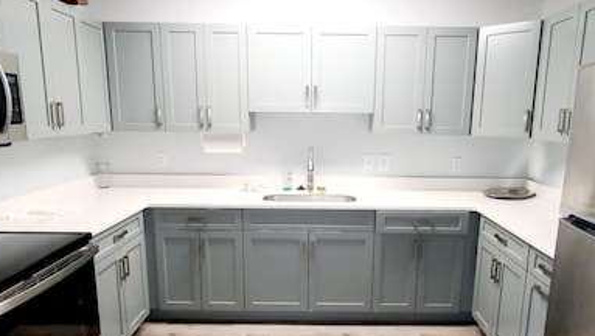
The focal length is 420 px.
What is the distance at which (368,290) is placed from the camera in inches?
114

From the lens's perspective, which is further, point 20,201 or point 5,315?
point 20,201

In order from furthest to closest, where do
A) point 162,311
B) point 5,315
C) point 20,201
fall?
point 162,311
point 20,201
point 5,315

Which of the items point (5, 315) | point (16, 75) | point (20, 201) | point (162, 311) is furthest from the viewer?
point (162, 311)

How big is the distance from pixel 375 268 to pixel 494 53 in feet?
5.55

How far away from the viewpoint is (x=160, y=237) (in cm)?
296

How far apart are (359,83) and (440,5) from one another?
3.06 ft

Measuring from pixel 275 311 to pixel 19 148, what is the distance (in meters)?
1.92

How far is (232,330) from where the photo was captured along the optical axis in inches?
115

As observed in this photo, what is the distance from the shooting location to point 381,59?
3.02 m

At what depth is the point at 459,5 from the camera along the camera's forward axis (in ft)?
10.7

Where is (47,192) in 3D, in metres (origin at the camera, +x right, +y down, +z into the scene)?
(-1.61, 0.17, 2.82)

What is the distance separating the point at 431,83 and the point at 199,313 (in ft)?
7.75

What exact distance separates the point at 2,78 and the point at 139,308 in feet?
5.28

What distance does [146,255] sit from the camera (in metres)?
2.95

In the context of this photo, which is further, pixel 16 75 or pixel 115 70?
pixel 115 70

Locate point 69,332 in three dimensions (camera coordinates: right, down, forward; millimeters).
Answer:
(-1041, 758, 1936)

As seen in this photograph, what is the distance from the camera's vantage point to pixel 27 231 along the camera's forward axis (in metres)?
2.18

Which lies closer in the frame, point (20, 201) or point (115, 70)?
point (20, 201)

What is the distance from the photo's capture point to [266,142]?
3426 mm

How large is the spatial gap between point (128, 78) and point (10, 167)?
3.22 ft

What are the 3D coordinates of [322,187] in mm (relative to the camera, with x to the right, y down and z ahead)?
(212, 166, 3388)

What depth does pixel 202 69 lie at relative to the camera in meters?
3.09
